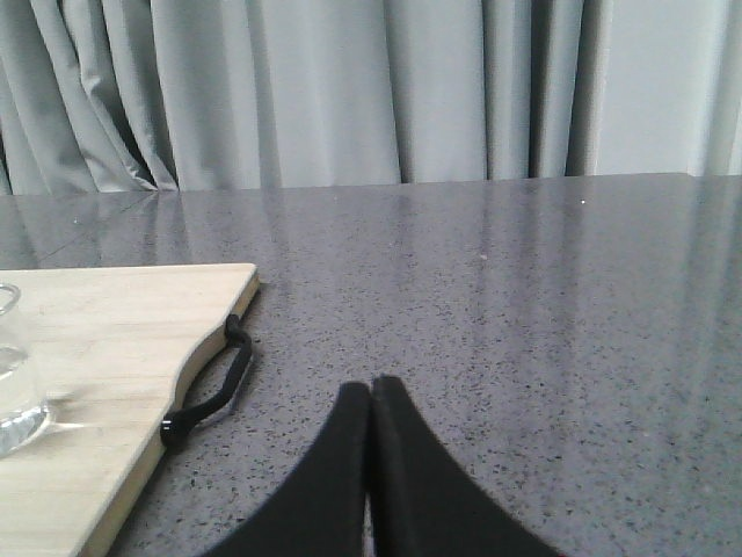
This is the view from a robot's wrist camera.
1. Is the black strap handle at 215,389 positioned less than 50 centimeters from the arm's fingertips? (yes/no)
yes
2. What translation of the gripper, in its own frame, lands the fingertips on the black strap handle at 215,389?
left by 8.4 centimeters, down by 9.8 centimeters and forward by 16.6 centimeters
